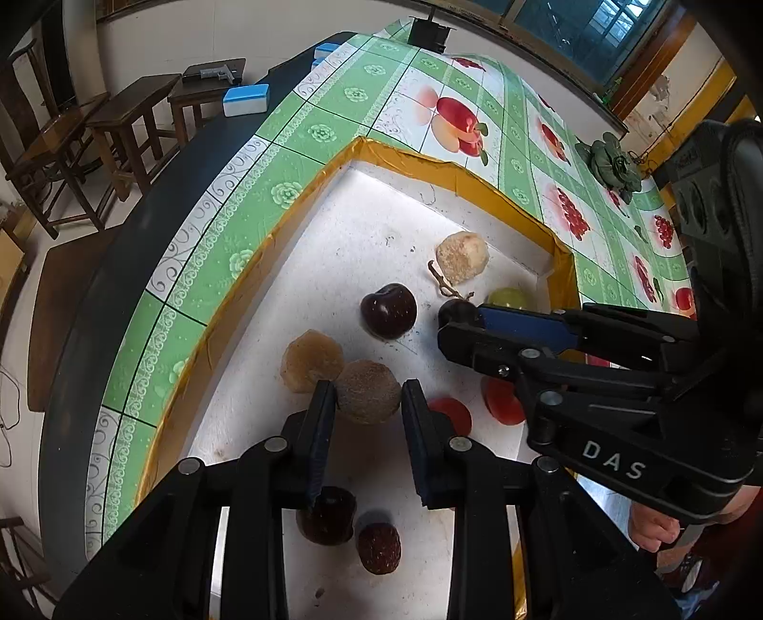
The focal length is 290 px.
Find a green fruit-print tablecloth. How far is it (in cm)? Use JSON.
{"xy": [296, 129], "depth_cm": 18.9}
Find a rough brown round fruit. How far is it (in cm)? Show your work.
Position in the image: (367, 391)
Endpoints: (368, 359), (368, 424)
Span in the image = 424 − 359 = 65 px
Actual span ≈ 2.8 cm
Distance = focal length × actual span ÷ span in the image = 290 × 2.8 ÷ 65 = 12.5 cm
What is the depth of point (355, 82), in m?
0.220
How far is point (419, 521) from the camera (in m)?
0.128
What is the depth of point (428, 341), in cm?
16.9
